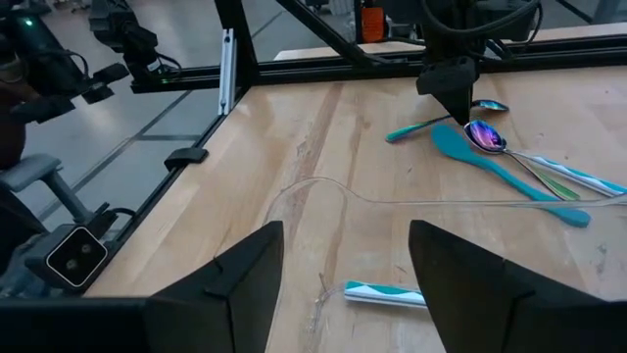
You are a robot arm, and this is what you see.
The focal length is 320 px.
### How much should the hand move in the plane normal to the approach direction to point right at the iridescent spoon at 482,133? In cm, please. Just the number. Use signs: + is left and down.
-18.2, 2.4

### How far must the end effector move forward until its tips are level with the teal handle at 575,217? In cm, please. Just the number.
15.0

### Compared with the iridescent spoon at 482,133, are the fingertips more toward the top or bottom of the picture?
bottom

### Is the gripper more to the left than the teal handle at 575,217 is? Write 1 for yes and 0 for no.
1

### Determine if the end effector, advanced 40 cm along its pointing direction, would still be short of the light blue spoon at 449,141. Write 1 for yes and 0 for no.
0

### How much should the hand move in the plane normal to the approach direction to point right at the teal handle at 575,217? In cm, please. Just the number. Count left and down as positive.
-21.8, 7.3

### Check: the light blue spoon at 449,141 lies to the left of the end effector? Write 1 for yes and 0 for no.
0

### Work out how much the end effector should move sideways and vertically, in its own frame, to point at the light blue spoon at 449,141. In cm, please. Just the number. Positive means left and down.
-15.0, 3.7

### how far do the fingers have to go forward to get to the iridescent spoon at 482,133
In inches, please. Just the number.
10.3

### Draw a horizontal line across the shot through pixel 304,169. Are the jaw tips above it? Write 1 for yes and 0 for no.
0

